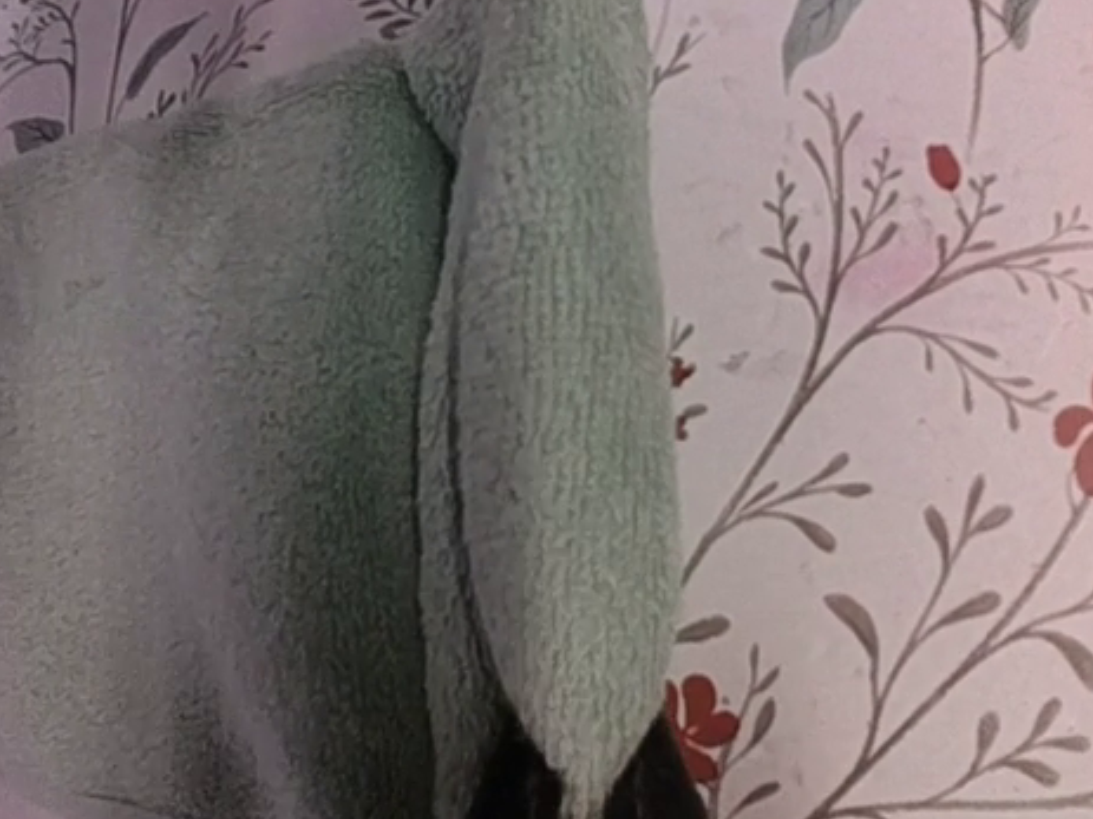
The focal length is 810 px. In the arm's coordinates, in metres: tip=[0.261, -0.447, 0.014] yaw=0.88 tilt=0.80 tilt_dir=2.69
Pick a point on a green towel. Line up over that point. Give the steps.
Green towel: pixel (267, 423)
Spot straight below the gripper: (586, 736)
Offset right in the image ≈ -0.044 m
Offset up in the image ≈ 0.041 m
Image right, in the arm's axes = (cos(yaw), sin(yaw)) = (cos(0.88), sin(0.88)) = (0.637, 0.771)
Image up, in the arm's axes = (-sin(yaw), cos(yaw)) = (-0.771, 0.637)
Move = offset right × image right + offset up × image up = -0.044 × (0.637, 0.771) + 0.041 × (-0.771, 0.637) = (-0.060, -0.008) m
Target = tip + move = (0.261, -0.447) + (-0.060, -0.008) = (0.201, -0.455) m
Length of the move = √((-0.060)² + (-0.008)²) = 0.061 m
Lined up already (within 0.02 m)? 0.061 ≥ 0.02, so no
